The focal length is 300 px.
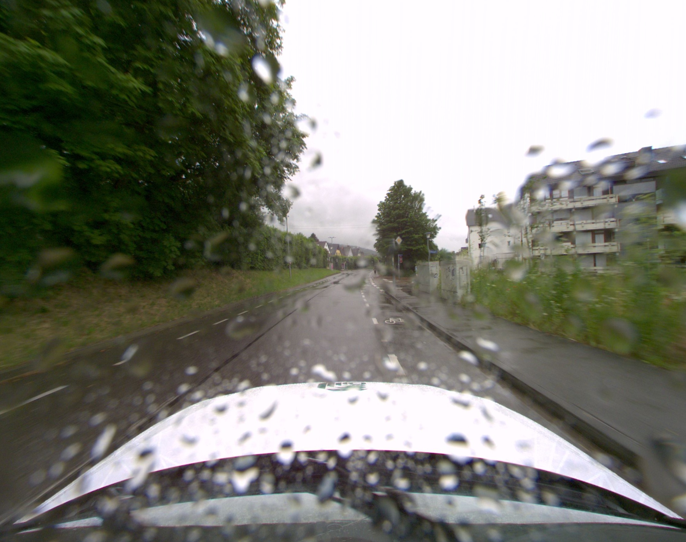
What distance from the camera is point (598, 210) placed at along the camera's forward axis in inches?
1394

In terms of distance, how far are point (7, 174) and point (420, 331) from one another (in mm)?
9879

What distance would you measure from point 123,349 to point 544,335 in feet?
31.1

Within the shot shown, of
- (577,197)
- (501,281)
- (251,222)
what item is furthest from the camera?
(577,197)

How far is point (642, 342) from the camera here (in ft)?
14.9

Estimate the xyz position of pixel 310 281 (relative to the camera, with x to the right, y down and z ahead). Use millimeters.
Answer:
(-3769, 1206, 33664)

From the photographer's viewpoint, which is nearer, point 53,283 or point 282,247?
point 53,283

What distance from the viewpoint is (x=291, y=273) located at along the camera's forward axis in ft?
110

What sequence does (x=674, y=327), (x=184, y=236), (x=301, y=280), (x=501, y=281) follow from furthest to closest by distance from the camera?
(x=301, y=280)
(x=184, y=236)
(x=501, y=281)
(x=674, y=327)

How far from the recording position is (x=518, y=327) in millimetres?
6485

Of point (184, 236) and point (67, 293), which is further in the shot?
point (184, 236)

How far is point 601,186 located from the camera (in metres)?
35.5

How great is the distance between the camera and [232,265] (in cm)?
2128

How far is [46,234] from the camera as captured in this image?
7978 mm

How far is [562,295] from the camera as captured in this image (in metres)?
6.18

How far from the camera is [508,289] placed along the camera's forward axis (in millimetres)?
8033

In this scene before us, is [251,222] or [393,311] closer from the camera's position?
[393,311]

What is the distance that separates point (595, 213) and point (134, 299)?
45.5m

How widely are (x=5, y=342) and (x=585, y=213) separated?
155ft

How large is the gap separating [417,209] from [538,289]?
38.7 metres

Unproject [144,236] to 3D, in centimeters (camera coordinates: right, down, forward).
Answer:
(-824, -140, 1212)

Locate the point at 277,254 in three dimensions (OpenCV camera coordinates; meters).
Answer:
(-7.00, -1.68, 31.41)

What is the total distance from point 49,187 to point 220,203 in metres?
6.50
